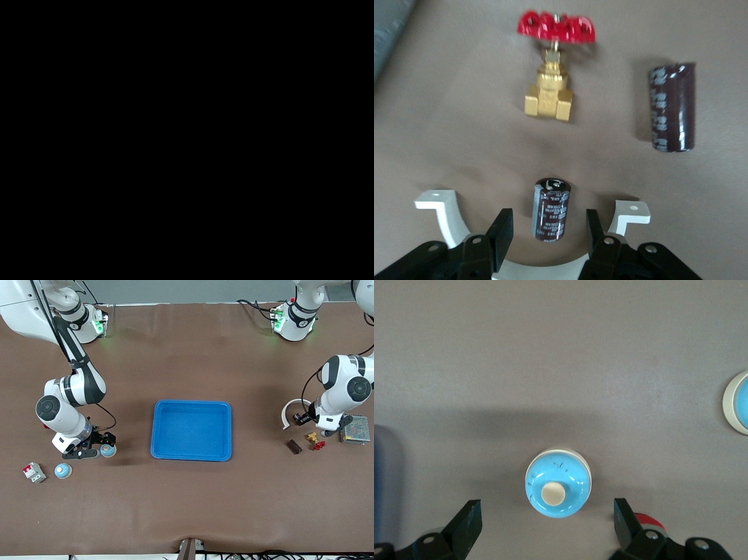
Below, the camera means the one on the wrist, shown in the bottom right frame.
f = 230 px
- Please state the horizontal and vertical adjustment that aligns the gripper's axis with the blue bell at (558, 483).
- 0.008 m right, 0.006 m up
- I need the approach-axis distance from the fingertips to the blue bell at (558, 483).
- 0.022 m
